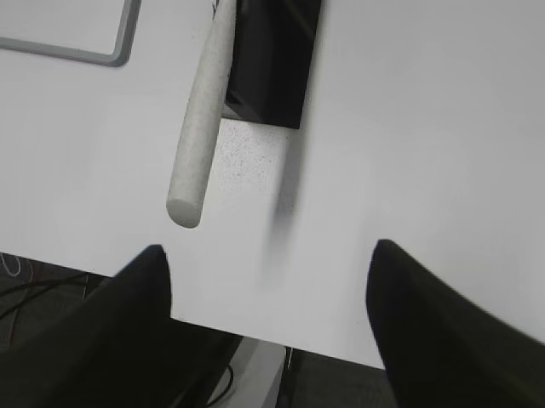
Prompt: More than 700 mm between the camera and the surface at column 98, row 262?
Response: no

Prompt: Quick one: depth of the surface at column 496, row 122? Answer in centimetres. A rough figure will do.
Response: approximately 34 cm

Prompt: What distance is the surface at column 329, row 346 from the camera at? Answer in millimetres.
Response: approximately 355 mm

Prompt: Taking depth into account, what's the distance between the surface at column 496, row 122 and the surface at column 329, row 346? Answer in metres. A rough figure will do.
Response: approximately 0.23 m

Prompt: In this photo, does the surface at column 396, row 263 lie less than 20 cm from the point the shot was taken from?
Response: yes

